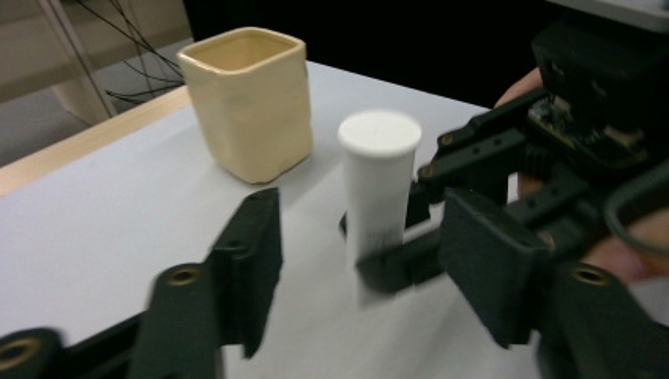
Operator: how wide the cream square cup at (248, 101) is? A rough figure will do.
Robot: About 10 centimetres
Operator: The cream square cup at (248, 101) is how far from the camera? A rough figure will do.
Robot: About 25 centimetres
